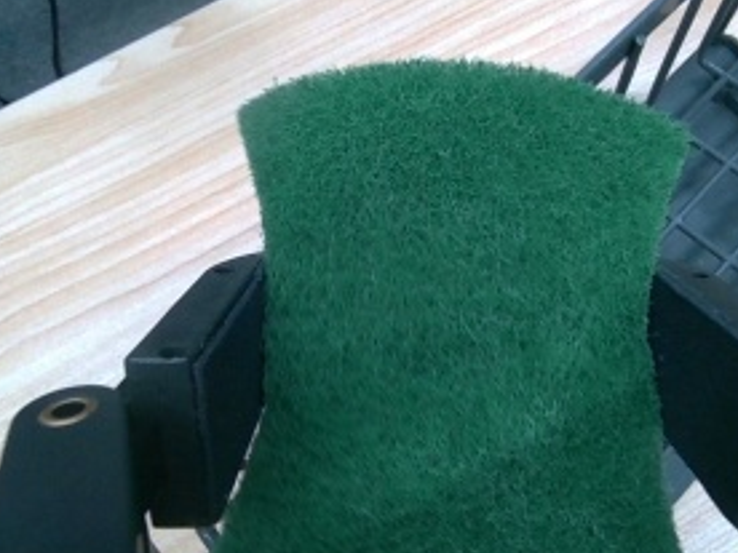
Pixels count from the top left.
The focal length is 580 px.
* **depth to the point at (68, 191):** 26.2 centimeters
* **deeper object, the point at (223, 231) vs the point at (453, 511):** the point at (223, 231)
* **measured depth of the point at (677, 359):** 8.2 centimeters
